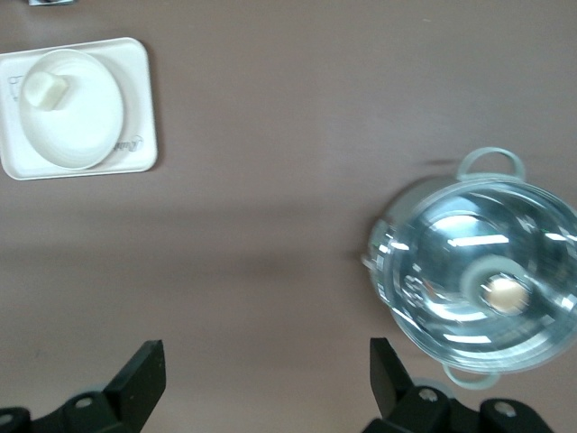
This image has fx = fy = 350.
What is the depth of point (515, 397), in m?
0.56
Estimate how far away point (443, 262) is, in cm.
50.0
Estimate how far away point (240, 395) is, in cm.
63.6
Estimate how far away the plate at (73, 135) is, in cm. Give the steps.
True size: about 20.1 cm
Edge pixels: (71, 50), (71, 169)
Apparent size = 169 - 50 = 119 px
Distance = focal length * true size / apparent size = 350 * 20.1 / 119 = 59.1 cm
